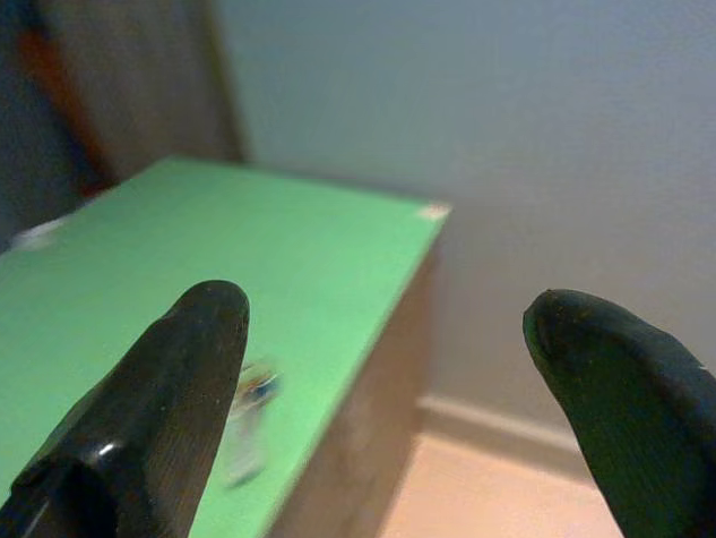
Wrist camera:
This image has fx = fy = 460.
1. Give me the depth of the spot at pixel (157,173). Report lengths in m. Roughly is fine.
0.79
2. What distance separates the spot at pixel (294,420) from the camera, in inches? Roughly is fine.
14
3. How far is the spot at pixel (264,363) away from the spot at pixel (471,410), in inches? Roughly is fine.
22
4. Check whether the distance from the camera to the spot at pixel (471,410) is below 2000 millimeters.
yep
